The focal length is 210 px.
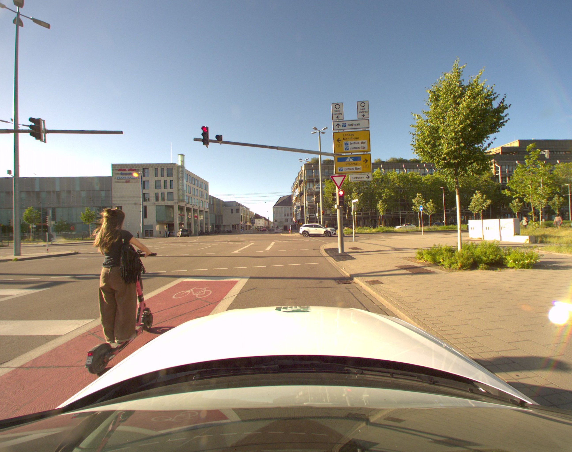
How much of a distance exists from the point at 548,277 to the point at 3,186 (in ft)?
327

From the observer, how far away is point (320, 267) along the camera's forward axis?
302 inches

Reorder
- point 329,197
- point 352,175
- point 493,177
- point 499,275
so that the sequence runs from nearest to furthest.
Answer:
point 499,275 < point 352,175 < point 329,197 < point 493,177

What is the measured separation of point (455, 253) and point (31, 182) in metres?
93.0

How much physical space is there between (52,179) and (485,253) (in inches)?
3545

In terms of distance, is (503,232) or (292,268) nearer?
(292,268)

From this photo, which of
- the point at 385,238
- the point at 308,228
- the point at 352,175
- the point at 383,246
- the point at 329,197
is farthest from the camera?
the point at 329,197

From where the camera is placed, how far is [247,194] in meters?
34.0

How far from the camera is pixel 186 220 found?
2651 inches

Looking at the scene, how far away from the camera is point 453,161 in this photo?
7170 mm

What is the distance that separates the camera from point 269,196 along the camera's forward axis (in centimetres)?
3713

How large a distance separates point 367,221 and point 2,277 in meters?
73.7

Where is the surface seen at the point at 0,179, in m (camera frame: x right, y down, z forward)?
(-78.72, -12.17, 58.14)

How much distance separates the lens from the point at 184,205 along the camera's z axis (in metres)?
66.6

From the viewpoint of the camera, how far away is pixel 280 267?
7861 millimetres

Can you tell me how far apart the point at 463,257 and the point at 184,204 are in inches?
2821

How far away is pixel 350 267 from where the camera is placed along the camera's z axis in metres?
7.48

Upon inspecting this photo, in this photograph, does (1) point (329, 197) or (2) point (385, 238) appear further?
(1) point (329, 197)

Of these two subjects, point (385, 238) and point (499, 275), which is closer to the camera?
point (499, 275)

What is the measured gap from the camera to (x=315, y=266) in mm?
7881

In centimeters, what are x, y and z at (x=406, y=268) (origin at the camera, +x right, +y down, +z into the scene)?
(361, 134, 662)

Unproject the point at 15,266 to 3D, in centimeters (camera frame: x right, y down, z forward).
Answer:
(-1124, 170, 876)

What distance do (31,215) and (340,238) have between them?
56.1 metres
